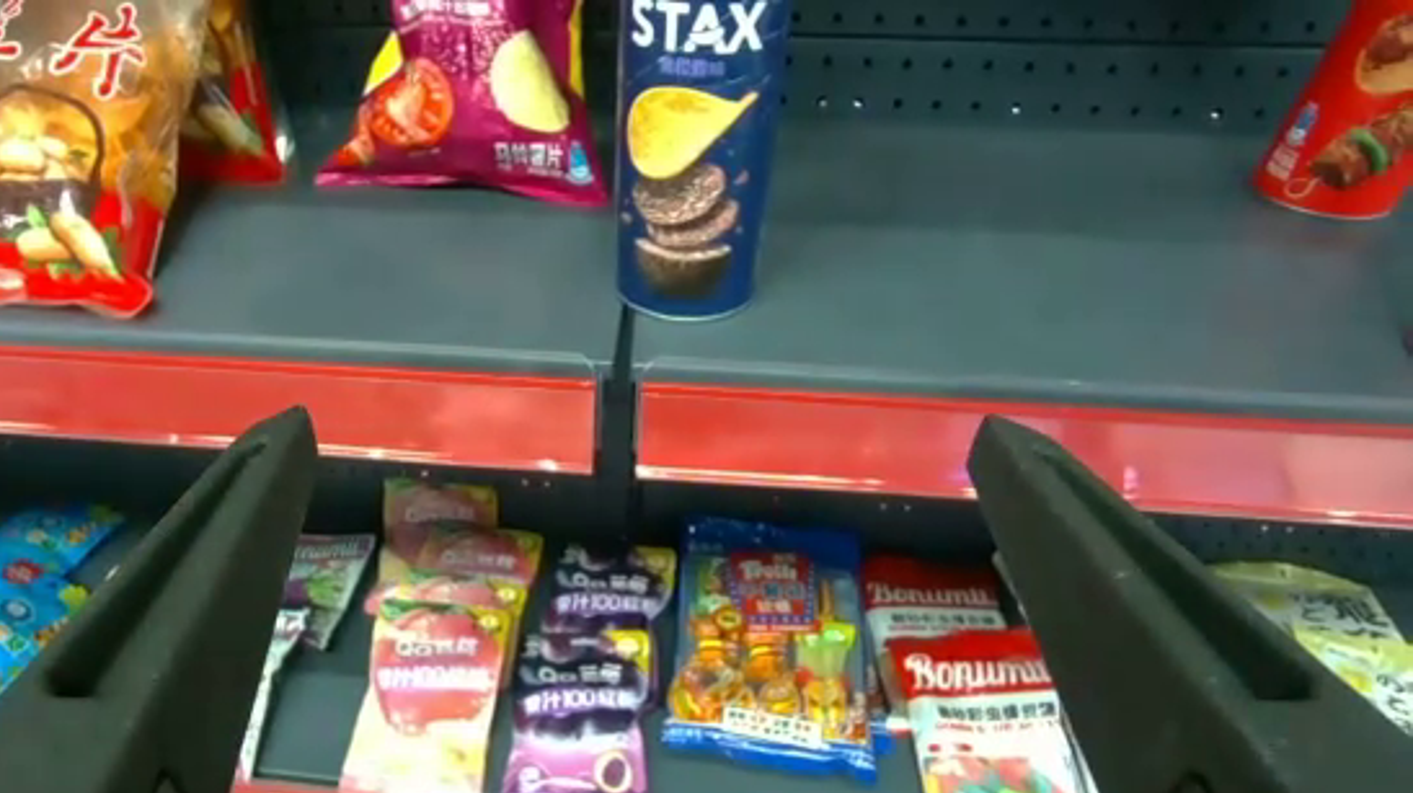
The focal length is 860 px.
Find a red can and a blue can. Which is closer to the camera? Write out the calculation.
Red can: pixel (1336, 171), depth ≈ 45.0 cm
Blue can: pixel (703, 47), depth ≈ 31.0 cm
Compare the depths: 31.0 < 45.0
Answer: blue can
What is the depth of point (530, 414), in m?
0.358
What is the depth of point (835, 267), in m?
0.421
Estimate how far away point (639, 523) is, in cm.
81.3
